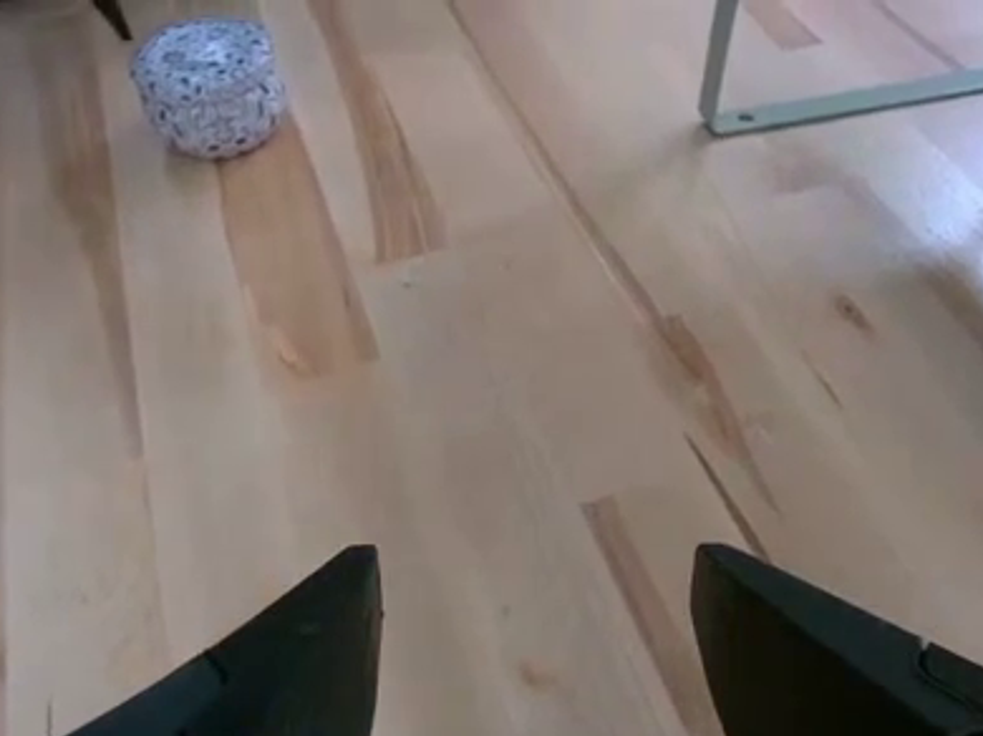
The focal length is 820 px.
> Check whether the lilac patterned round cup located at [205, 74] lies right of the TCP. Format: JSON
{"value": false}
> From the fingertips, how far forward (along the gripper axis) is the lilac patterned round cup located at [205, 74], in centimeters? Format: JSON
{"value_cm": 27.6}
